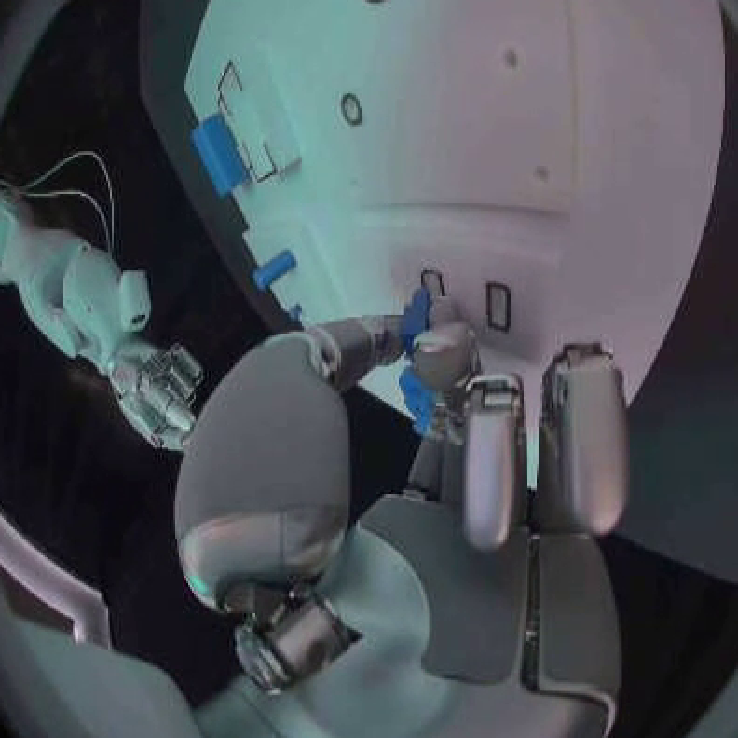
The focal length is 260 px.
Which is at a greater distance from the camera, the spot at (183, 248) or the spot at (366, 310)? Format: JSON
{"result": "spot at (183, 248)"}

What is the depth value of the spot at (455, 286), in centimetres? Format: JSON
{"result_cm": 11.8}

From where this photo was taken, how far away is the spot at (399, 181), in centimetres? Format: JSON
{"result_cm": 9.9}

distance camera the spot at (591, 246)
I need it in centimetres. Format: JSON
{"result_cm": 6.3}

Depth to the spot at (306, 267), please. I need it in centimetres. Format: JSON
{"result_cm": 21.1}

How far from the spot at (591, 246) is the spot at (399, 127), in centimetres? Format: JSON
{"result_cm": 8.2}

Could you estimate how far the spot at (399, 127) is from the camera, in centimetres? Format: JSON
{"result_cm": 8.1}

